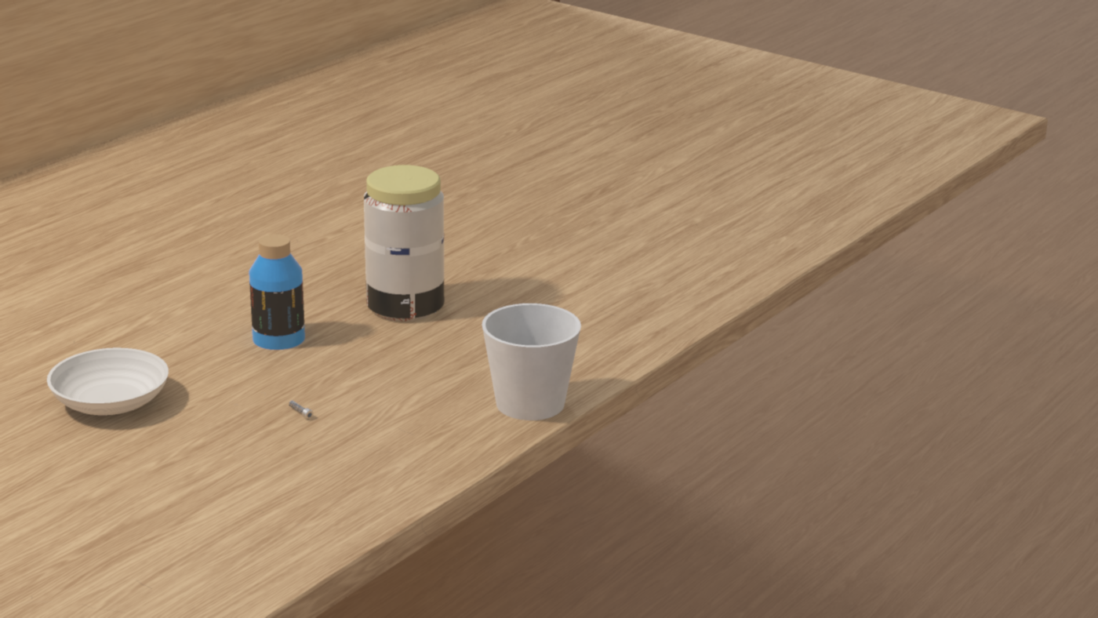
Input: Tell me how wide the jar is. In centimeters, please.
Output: Around 8 centimeters.
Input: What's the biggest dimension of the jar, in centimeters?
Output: Around 16 centimeters.
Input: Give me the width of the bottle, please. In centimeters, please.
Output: Around 5 centimeters.
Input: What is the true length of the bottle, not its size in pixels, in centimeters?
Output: Around 11 centimeters.
